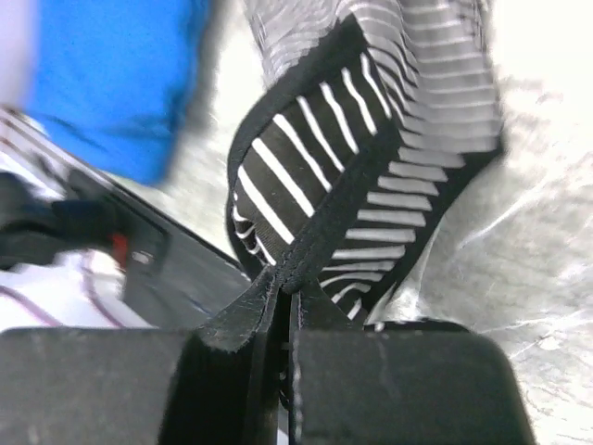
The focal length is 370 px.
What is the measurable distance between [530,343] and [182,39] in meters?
0.366

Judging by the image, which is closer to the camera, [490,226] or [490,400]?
[490,400]

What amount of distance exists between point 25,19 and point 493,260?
0.676 meters

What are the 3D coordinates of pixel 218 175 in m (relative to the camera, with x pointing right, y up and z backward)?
(-0.083, 0.044, -0.355)

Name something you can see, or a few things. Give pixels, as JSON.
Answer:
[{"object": "black-and-white striped garment", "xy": [343, 185]}]

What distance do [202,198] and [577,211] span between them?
0.308 m

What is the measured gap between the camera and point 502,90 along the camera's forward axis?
23.2 cm

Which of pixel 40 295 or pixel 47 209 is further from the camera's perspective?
pixel 40 295

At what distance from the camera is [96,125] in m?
0.396

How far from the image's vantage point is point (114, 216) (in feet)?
1.380

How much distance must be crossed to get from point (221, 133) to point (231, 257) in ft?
0.394

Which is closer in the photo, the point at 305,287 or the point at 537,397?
the point at 305,287

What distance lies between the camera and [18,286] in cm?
57.5

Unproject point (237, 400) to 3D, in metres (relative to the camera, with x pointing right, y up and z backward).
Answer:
(-0.010, -0.028, -0.055)

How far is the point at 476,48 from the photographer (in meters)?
0.231

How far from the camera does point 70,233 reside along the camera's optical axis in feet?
1.223

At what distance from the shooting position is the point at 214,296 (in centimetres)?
36.8

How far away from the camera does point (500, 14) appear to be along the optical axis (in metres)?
0.229
